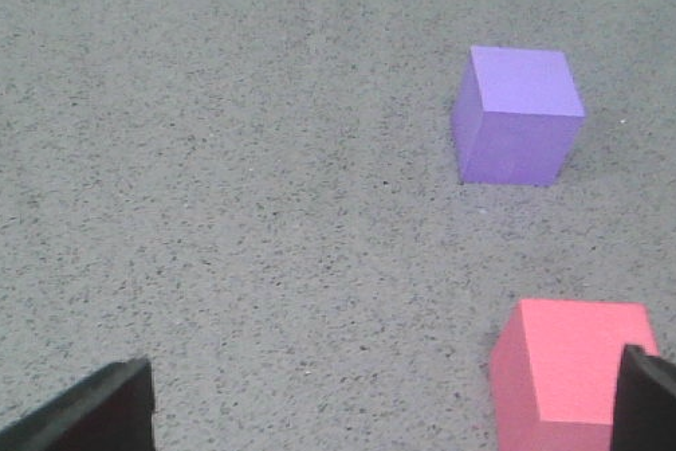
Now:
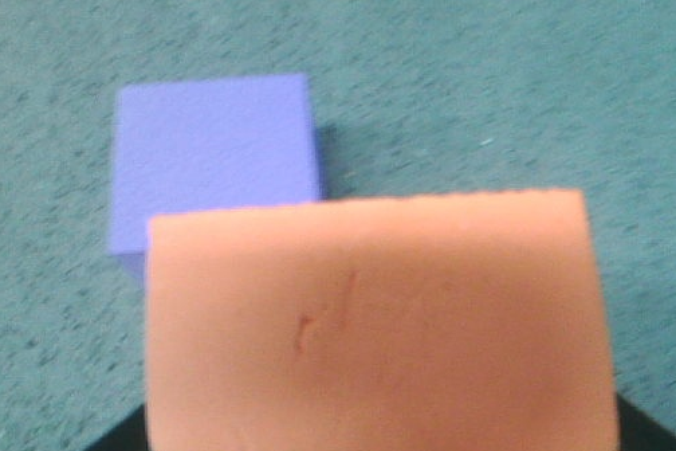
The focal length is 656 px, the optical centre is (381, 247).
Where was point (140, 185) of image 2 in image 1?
[490, 87]
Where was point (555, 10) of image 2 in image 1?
[650, 65]
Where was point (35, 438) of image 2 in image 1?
[398, 224]
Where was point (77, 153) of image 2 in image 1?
[389, 99]
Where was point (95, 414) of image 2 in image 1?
[429, 218]
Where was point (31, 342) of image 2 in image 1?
[385, 183]
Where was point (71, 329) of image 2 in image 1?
[406, 179]
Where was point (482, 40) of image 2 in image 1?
[611, 74]
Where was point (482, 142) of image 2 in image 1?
[619, 122]
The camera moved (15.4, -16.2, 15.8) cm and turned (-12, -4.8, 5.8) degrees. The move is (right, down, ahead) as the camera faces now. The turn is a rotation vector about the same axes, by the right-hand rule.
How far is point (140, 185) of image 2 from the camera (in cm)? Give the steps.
Match in image 1: (490, 87)
Lens distortion: small
With the camera's turn undone = (490, 87) rotated by (12, 4.8, -5.8) degrees = (533, -88)
Disparity in x = 533 - 140 = 393 px
Pixels from centre = 533 - 381 = 152 px
Depth = (focal length * move right - pixels from centre * move ahead) / disparity = (656 * 15.4 - 152 * 15.8) / 393 = (10102.4 - 2401.6) / 393 = 7700.8 / 393 = 19.6 cm
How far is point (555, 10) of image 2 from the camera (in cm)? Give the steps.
Match in image 1: (650, 65)
Lens distortion: small
With the camera's turn undone = (650, 65) rotated by (12, 4.8, -5.8) degrees = (715, -140)
Disparity in x = 715 - 555 = 160 px
Pixels from centre = 715 - 381 = 334 px
Depth = (focal length * move right - pixels from centre * move ahead) / disparity = (656 * 15.4 - 334 * 15.8) / 160 = (10102.4 - 5277.2) / 160 = 4825.2 / 160 = 30.2 cm
